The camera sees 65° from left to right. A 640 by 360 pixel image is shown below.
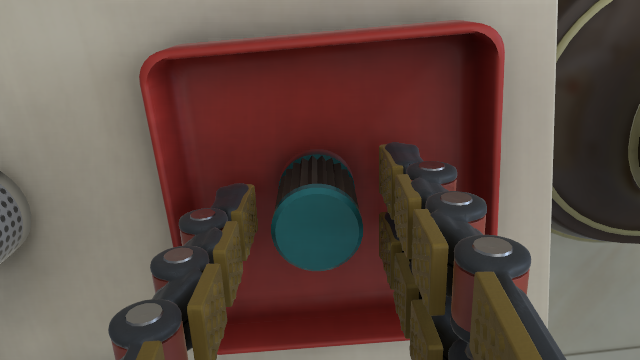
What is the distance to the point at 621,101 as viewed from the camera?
711 mm

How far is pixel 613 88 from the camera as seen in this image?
0.724 m

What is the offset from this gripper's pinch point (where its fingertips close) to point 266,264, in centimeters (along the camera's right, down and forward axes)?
(-2.2, 2.1, 5.1)

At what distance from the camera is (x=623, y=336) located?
1181 mm

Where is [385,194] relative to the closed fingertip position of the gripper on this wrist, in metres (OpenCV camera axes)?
(0.023, -0.011, 0.004)

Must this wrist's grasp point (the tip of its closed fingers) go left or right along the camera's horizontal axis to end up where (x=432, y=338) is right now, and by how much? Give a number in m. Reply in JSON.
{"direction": "right", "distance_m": 0.027}

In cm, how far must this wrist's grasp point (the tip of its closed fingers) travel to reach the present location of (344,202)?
1.5

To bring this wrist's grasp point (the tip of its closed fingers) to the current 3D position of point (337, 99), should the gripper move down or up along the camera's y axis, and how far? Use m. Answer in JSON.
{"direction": "up", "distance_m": 0.047}

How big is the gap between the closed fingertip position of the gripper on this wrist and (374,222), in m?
0.050

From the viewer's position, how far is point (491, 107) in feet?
0.568

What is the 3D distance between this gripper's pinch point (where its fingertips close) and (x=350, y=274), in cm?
6.0

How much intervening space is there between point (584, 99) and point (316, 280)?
683mm

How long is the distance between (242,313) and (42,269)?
0.296ft

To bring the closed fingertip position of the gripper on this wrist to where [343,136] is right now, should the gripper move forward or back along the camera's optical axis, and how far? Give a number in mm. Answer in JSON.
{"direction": "forward", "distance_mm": 32}

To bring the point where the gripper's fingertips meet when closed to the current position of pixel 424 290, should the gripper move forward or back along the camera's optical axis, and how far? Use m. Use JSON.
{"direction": "back", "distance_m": 0.052}

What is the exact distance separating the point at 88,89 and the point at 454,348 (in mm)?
163

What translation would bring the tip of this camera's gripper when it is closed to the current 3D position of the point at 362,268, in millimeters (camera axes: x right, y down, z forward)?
(19, 23, 52)

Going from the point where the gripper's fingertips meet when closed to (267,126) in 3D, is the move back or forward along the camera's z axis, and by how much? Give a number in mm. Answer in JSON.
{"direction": "forward", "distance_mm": 30}

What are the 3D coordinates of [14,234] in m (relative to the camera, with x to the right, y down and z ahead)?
(-0.122, 0.022, 0.202)

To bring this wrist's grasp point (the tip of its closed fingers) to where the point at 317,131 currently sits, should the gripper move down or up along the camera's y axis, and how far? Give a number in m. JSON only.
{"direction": "up", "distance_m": 0.035}
